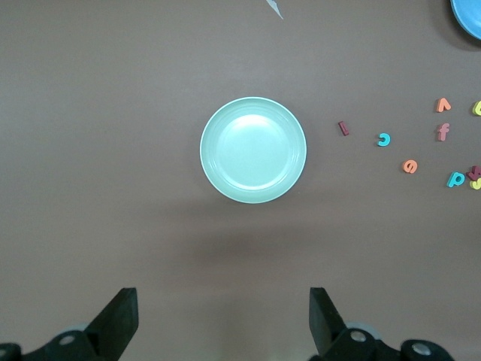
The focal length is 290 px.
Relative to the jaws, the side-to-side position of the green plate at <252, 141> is 1in right.
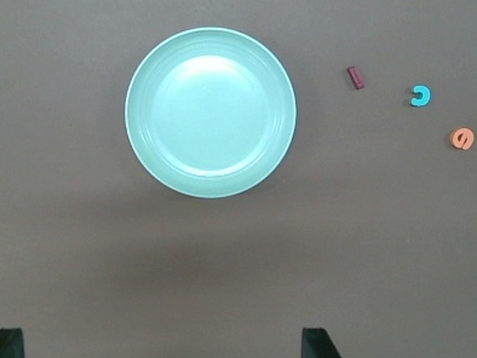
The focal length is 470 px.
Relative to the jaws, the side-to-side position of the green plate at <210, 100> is 1in right.
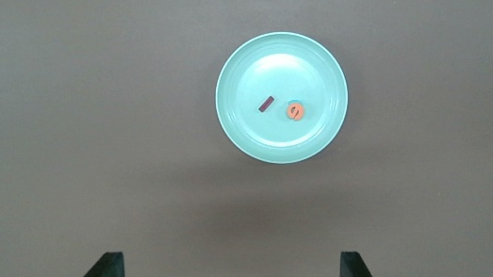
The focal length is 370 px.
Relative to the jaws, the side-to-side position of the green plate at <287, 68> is 2in right.
